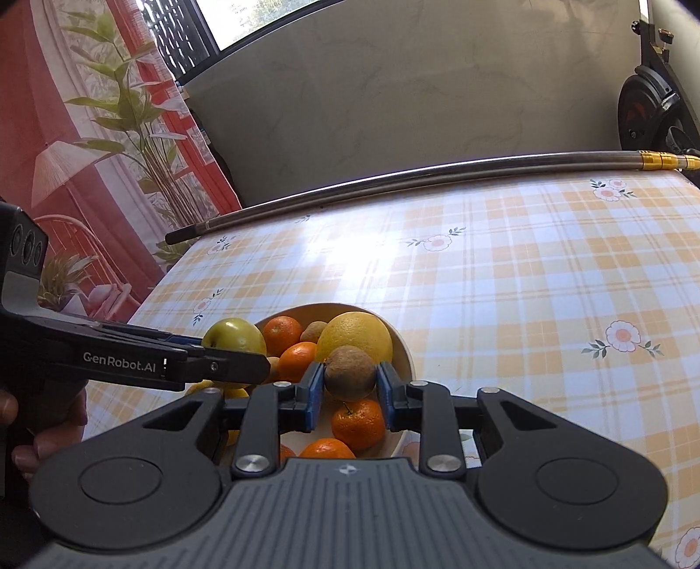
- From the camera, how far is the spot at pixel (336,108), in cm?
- 132.4 cm.
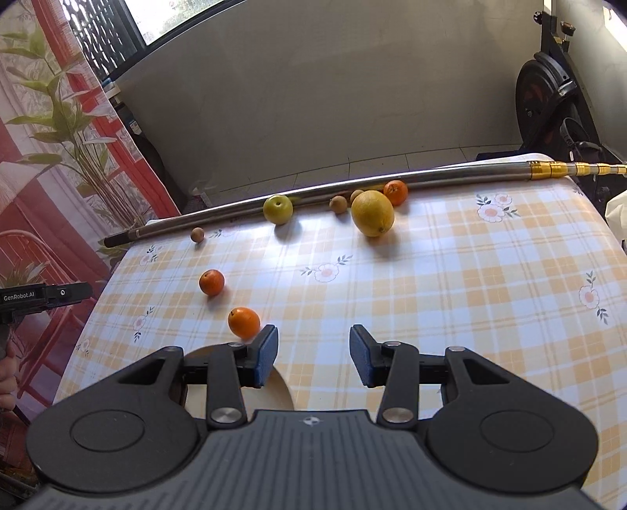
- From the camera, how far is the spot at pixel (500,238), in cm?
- 30.7 cm.
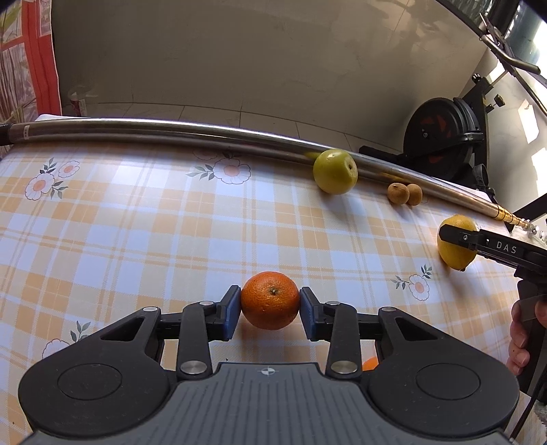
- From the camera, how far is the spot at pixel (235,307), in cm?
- 12.6 cm.
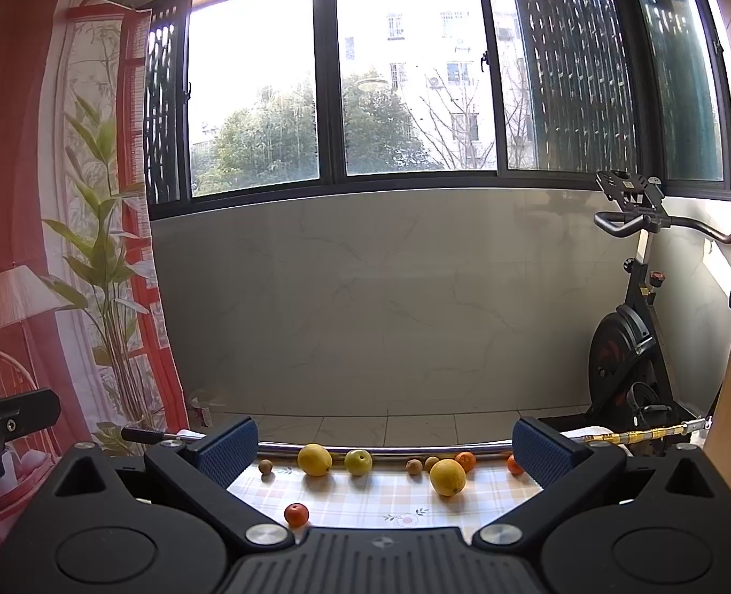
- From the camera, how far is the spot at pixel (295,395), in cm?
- 178.1 cm.
